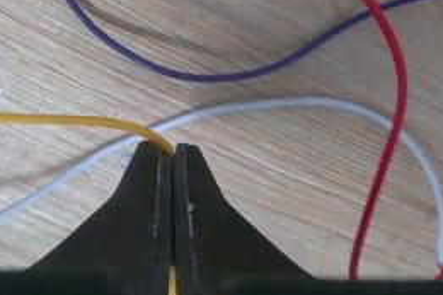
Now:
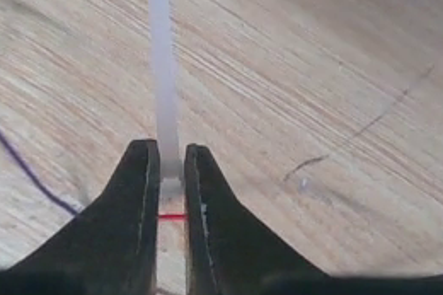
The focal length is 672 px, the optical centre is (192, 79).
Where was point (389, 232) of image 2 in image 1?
out of view
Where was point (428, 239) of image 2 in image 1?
out of view
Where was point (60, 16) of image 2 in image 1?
out of view
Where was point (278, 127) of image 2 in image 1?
out of view
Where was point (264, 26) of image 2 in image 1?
out of view
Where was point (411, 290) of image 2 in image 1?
on the gripper
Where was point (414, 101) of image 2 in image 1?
out of view
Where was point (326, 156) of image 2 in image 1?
out of view
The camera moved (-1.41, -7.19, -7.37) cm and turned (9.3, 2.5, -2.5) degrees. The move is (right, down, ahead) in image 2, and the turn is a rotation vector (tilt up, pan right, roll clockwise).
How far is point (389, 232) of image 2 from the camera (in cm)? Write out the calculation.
Match in image 1: out of view, so can't triangulate
Estimated depth ≈ 23.3 cm
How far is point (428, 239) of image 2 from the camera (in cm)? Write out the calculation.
Match in image 1: out of view, so can't triangulate
Estimated depth ≈ 23.4 cm
